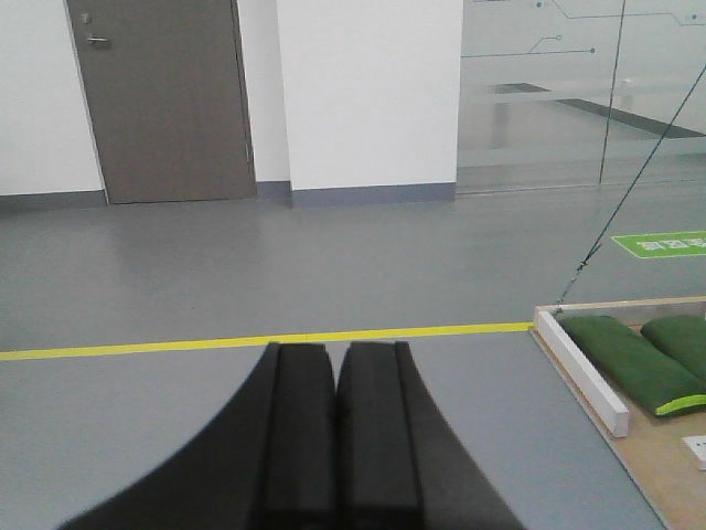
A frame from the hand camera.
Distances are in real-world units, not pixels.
(1) How far are the spot at pixel (170, 162) and the spot at pixel (135, 294) from each other? Reply in plain English.
Solution: The distance from the spot at pixel (170, 162) to the spot at pixel (135, 294) is 1.29 m.
(2) camera to the spot at pixel (228, 267) distance pls
Reply in plain English.
Solution: The estimated depth of the spot at pixel (228, 267) from the camera is 2.43 m.
(3) camera-to-spot at pixel (437, 56) minus camera-to-spot at pixel (83, 489)? Reply in plain English.
Solution: The additional distance from the camera to the spot at pixel (437, 56), beyond the spot at pixel (83, 489), is 1.60 m.
(4) What is the distance between the spot at pixel (359, 193) and the spot at pixel (83, 489), measured point to point? Reply in plain English.
Solution: Measured in 3D, the distance from the spot at pixel (359, 193) to the spot at pixel (83, 489) is 2.18 m.
